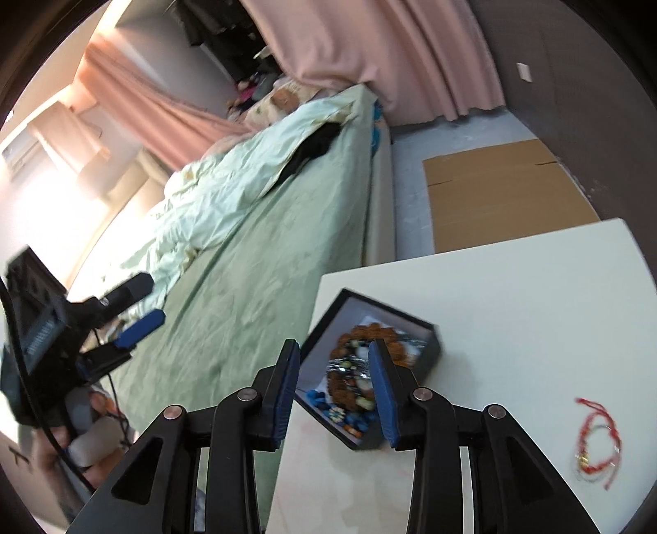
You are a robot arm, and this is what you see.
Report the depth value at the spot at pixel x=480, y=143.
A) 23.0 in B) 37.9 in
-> B)
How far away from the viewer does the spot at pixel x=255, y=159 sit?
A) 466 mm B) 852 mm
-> B)
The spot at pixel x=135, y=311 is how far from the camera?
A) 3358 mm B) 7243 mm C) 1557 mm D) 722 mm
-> D)
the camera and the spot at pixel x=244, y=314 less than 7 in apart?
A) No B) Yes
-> A)
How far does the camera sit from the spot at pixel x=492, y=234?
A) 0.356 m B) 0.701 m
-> B)
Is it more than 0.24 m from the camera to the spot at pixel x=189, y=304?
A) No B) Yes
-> B)
